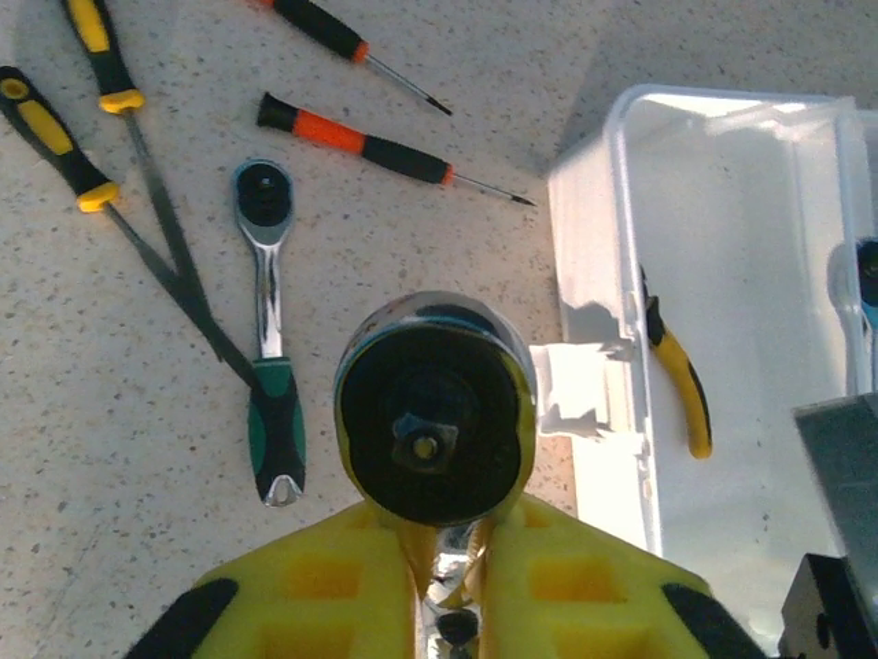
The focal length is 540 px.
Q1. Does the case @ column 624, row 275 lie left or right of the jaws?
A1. right

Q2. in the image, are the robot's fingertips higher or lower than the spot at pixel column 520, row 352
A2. lower

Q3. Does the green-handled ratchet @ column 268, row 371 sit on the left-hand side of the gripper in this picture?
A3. yes

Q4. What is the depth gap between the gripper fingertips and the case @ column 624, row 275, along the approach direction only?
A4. about 0.145 m

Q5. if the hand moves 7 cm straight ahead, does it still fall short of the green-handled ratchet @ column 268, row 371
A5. yes

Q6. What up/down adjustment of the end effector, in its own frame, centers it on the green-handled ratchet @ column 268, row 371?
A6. down by 0.050 m

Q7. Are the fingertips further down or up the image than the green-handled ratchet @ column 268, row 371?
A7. down

